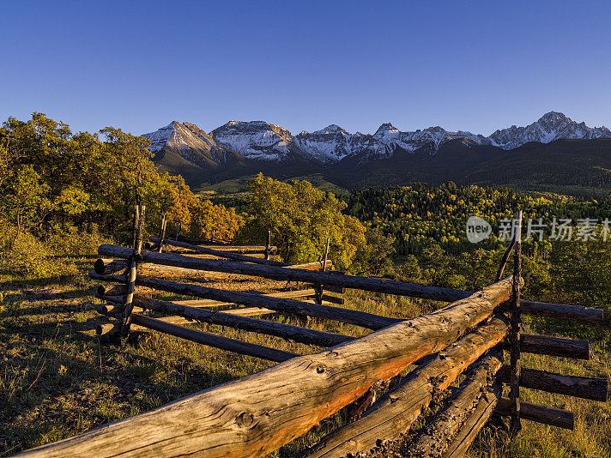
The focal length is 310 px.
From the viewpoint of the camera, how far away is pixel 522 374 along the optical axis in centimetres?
460

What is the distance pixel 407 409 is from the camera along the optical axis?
2.14 metres

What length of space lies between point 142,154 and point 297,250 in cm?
1593

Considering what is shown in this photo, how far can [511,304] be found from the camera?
15.1 ft

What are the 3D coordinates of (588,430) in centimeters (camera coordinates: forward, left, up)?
(450, -421, -300)

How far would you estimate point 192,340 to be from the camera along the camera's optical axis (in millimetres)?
5655

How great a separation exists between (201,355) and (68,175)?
875 inches

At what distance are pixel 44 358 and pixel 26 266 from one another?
7.35m

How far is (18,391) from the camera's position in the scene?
13.3ft

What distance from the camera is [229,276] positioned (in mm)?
8234

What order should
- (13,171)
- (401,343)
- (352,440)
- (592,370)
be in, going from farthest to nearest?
(13,171)
(592,370)
(401,343)
(352,440)

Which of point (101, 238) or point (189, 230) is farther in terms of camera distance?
point (189, 230)

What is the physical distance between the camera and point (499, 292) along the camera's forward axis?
4.15 m

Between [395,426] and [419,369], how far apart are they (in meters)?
0.73

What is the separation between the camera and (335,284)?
457cm

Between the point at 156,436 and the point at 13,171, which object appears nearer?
the point at 156,436

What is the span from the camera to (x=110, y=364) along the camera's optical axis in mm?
5226

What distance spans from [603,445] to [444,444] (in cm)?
392

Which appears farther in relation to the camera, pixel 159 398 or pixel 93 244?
pixel 93 244

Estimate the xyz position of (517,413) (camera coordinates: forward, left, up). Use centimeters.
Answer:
(422, -295, -257)

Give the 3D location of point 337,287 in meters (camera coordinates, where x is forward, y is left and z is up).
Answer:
(10.36, -1.09, -1.98)

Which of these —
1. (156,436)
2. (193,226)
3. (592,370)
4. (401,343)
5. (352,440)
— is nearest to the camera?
(156,436)

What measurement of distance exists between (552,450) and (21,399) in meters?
6.50
